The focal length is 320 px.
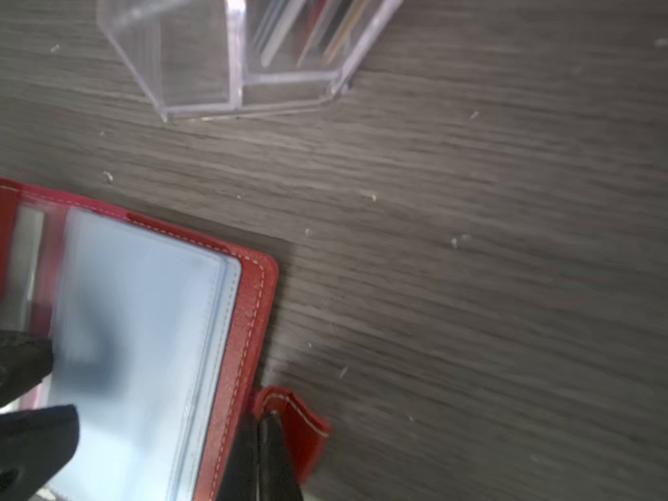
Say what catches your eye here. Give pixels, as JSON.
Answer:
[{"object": "clear acrylic box", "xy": [202, 53]}, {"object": "credit cards", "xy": [321, 13]}]

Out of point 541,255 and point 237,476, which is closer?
point 237,476

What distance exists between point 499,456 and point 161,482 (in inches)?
4.07

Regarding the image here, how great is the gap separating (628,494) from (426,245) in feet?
0.233

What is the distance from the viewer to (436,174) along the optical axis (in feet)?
0.314

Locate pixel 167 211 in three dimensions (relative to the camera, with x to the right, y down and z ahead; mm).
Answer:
(-57, -12, 102)

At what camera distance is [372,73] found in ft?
0.314

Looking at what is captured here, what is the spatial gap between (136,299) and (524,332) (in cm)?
11.4

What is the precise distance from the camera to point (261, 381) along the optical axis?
0.336ft

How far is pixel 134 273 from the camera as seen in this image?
0.323ft

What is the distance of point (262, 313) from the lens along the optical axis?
0.098 metres

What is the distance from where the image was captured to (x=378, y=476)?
100mm

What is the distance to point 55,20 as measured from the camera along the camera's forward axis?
102 mm

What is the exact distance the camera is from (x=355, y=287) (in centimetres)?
9.8

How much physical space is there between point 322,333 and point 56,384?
0.101m

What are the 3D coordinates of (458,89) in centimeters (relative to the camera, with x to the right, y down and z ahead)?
(3.2, -4.0, 9.4)

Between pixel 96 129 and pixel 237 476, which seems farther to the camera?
pixel 96 129
